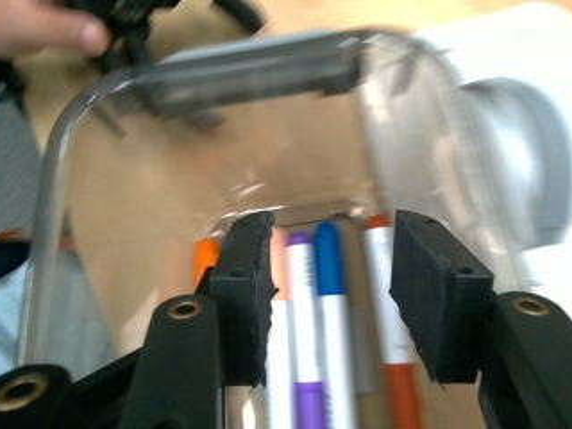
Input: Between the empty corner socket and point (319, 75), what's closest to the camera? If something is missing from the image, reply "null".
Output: null
